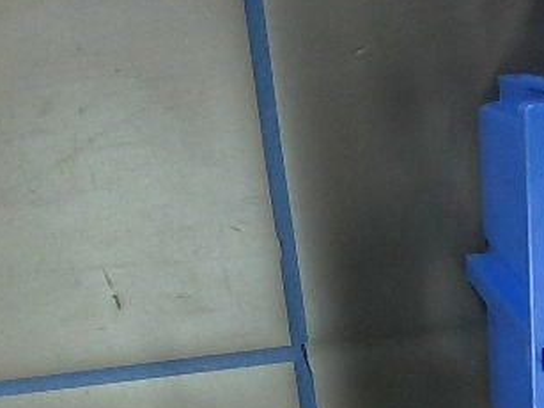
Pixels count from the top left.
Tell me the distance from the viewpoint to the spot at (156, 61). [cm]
43.7 cm
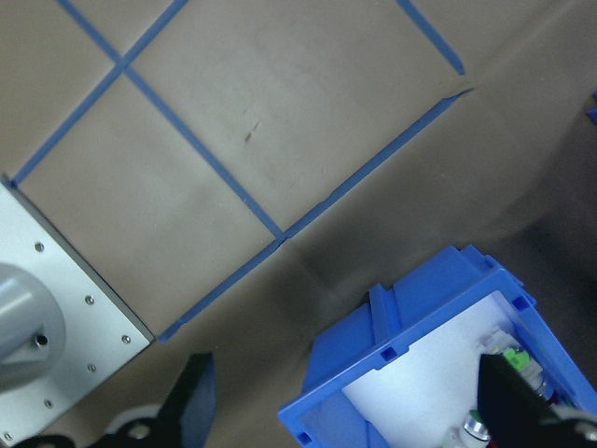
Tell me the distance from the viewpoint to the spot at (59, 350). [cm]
48.3 cm
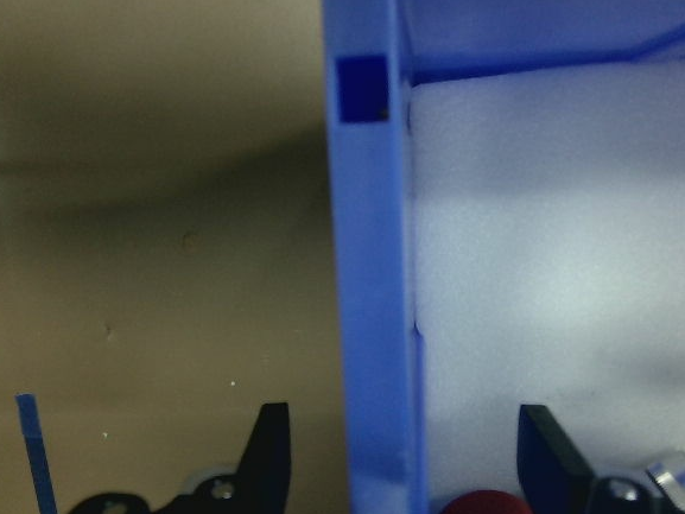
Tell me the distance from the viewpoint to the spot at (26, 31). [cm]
23.1 cm
